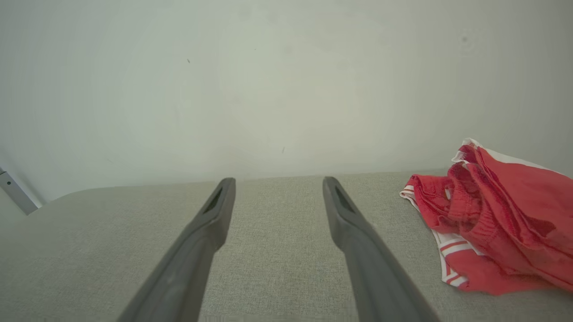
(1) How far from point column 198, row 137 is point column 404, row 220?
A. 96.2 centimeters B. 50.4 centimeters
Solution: B. 50.4 centimeters
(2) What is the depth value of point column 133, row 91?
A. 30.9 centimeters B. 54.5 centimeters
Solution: B. 54.5 centimeters
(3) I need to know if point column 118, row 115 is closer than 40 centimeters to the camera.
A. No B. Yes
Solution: A. No
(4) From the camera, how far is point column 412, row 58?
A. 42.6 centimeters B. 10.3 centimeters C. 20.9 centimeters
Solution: A. 42.6 centimeters
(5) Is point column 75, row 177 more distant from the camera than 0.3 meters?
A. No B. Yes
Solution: B. Yes
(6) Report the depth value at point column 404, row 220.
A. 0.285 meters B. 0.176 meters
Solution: A. 0.285 meters
